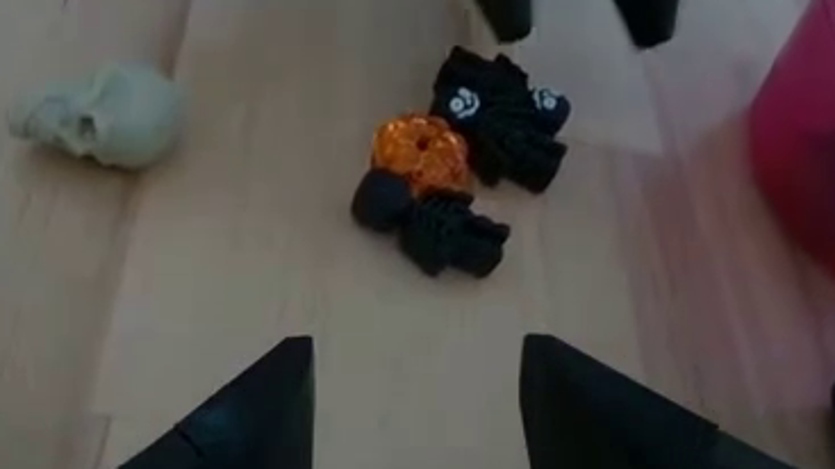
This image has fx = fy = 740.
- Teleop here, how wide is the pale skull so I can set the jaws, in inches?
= 1.1
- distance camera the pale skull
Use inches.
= 6.0
